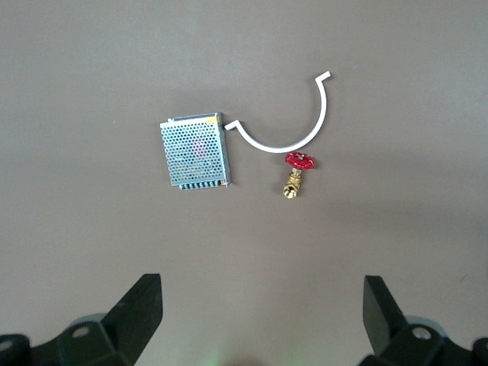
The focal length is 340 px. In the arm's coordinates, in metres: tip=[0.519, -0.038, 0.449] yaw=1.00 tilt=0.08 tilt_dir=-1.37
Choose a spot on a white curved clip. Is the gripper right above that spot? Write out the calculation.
White curved clip: pixel (234, 125)
Going straight down, the gripper lands at: (292, 166)
Error right in the picture ~ -0.097 m
Error up in the picture ~ 0.070 m
Picture right, in the arm's axes = (cos(yaw), sin(yaw)) = (cos(1.00), sin(1.00)) = (0.540, 0.841)
Picture up, in the arm's axes = (-sin(yaw), cos(yaw)) = (-0.841, 0.540)
Move = error right * picture right + error up * picture up = -0.097 * (0.540, 0.841) + 0.070 * (-0.841, 0.540) = (-0.111, -0.044) m
Target = tip + move = (0.519, -0.038) + (-0.111, -0.044) = (0.408, -0.082) m
Distance to move = sqrt((-0.111)**2 + (-0.044)**2) = 0.119 m
Lined up (within 0.02 m)? 0.119 >= 0.02, so no
